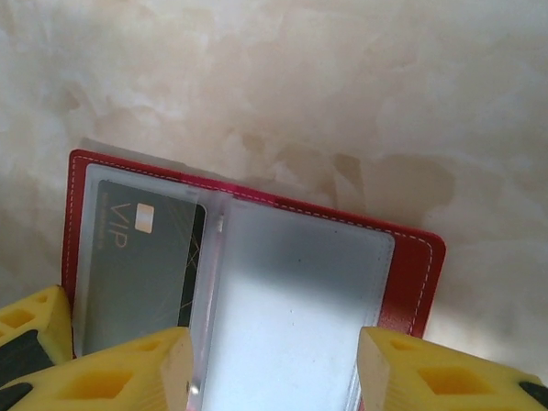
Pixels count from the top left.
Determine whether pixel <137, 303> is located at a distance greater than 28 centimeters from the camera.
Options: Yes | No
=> No
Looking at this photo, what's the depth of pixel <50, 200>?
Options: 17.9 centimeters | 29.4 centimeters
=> 17.9 centimeters
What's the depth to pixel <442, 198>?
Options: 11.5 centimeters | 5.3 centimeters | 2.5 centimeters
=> 11.5 centimeters
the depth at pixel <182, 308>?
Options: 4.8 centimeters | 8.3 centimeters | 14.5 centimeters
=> 14.5 centimeters
